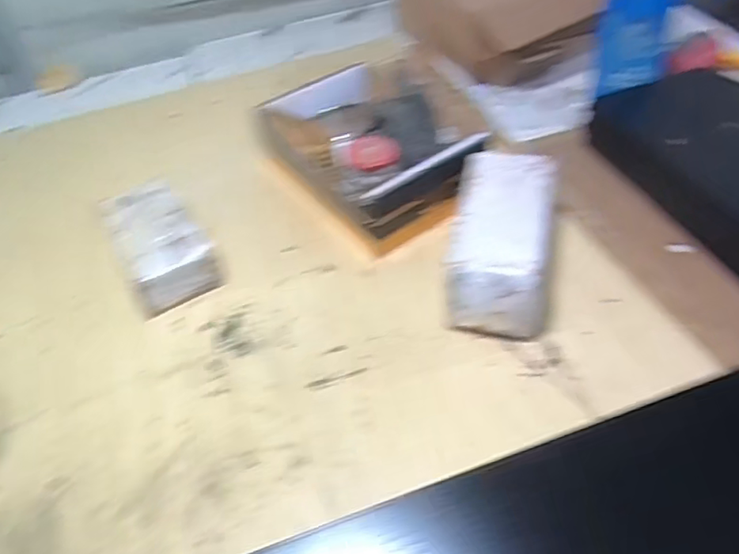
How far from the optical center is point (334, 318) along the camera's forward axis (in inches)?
28.10

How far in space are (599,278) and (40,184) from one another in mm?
918

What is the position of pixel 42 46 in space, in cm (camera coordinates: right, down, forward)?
(-69.5, -49.0, 122.7)

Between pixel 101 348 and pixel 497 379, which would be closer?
pixel 497 379

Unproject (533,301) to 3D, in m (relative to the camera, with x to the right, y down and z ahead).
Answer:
(0.174, 0.026, 0.613)

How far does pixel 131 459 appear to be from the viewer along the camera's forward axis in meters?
0.594

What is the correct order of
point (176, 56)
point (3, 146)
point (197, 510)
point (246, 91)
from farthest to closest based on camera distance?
point (176, 56) → point (246, 91) → point (3, 146) → point (197, 510)

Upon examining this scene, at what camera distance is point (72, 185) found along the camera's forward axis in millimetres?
1009

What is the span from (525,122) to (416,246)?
38.9 centimetres

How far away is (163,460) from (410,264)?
0.374 m

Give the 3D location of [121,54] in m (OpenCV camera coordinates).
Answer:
(-0.552, -0.495, 1.284)

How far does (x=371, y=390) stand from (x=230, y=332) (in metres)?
0.200

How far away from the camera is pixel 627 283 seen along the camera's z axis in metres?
0.710

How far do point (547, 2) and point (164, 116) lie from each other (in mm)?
732

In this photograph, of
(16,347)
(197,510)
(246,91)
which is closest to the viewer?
(197,510)

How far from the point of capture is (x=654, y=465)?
20.27 inches

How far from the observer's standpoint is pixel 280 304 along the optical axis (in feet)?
2.417

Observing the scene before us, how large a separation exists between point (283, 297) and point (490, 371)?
0.280 m

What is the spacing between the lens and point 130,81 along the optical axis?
1272 mm

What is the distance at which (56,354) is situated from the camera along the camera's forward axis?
2.340 feet

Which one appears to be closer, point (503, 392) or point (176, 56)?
point (503, 392)

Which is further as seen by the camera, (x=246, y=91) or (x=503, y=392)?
(x=246, y=91)

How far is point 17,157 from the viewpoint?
1028mm
